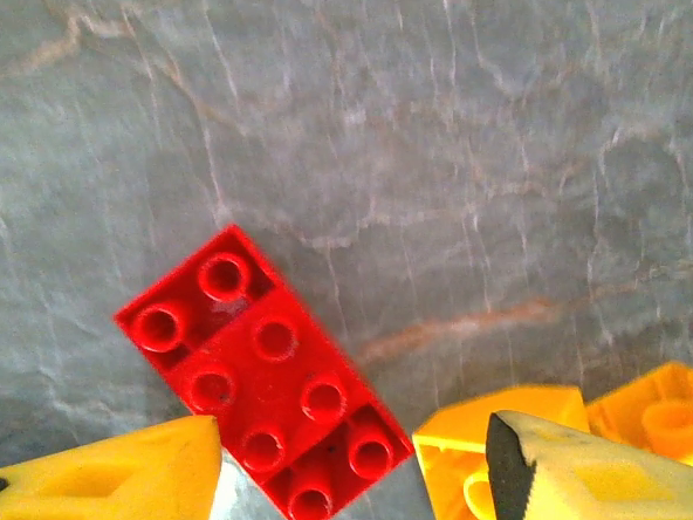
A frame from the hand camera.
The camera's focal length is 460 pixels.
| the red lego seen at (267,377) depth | 9.4 cm |
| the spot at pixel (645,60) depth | 12.0 cm |
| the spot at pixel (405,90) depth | 11.4 cm |
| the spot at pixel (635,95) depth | 12.1 cm |
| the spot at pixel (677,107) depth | 12.2 cm |
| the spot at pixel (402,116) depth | 11.5 cm |
